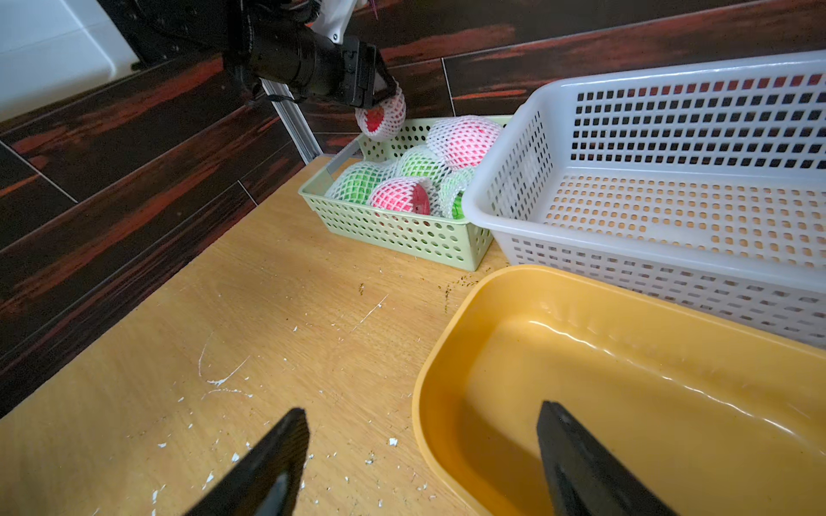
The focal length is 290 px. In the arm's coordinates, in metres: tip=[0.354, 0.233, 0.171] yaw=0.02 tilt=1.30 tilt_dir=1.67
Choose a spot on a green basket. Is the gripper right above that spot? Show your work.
Green basket: at (451, 242)
Going straight down, the gripper lands at: (468, 489)
Error right in the image ≈ 0.005 m (measured in the arm's xy plane; from this camera angle, the point appears left of the landing spot)
Error up in the image ≈ 0.209 m
Image right, in the arm's axes = (cos(yaw), sin(yaw)) = (cos(0.02), sin(0.02)) = (1.000, 0.020)
Image up, in the arm's axes = (-sin(yaw), cos(yaw)) = (-0.020, 1.000)
Move = error right × image right + error up × image up = 0.005 × (1.000, 0.020) + 0.209 × (-0.020, 1.000) = (0.001, 0.209) m
Goal = tip + move = (0.354, 0.233) + (0.001, 0.209) = (0.355, 0.442) m
Length of the move = √(0.001² + 0.209²) = 0.209 m
Lined up (within 0.02 m)? 0.209 ≥ 0.02, so no
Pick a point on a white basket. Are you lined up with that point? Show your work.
White basket: at (649, 181)
Going straight down, the gripper lands at: (468, 489)
Error right in the image ≈ 0.248 m
Error up in the image ≈ 0.280 m
Image right, in the arm's axes = (cos(yaw), sin(yaw)) = (cos(0.02), sin(0.02)) = (1.000, 0.020)
Image up, in the arm's axes = (-sin(yaw), cos(yaw)) = (-0.020, 1.000)
Move = error right × image right + error up × image up = 0.248 × (1.000, 0.020) + 0.280 × (-0.020, 1.000) = (0.242, 0.285) m
Goal = tip + move = (0.354, 0.233) + (0.242, 0.285) = (0.596, 0.518) m
Length of the move = √(0.242² + 0.285²) = 0.374 m
Lined up (within 0.02 m)? 0.374 ≥ 0.02, so no
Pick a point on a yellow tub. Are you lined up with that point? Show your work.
Yellow tub: at (698, 394)
Going straight down, the gripper lands at: (468, 489)
Error right in the image ≈ 0.162 m
Error up in the image ≈ 0.054 m
Image right, in the arm's axes = (cos(yaw), sin(yaw)) = (cos(0.02), sin(0.02)) = (1.000, 0.020)
Image up, in the arm's axes = (-sin(yaw), cos(yaw)) = (-0.020, 1.000)
Move = error right × image right + error up × image up = 0.162 × (1.000, 0.020) + 0.054 × (-0.020, 1.000) = (0.161, 0.057) m
Goal = tip + move = (0.354, 0.233) + (0.161, 0.057) = (0.515, 0.290) m
Length of the move = √(0.161² + 0.057²) = 0.171 m
Lined up (within 0.02 m)? 0.171 ≥ 0.02, so no
